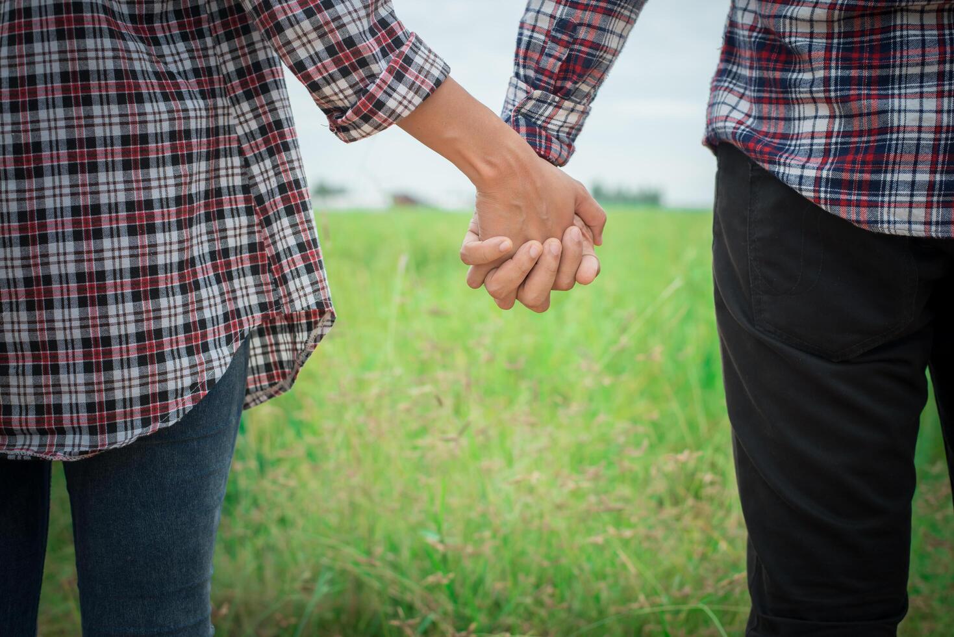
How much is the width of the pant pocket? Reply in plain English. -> Looks like 6.5 inches.
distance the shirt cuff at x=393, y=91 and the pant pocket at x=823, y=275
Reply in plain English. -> roughly 15.5 inches
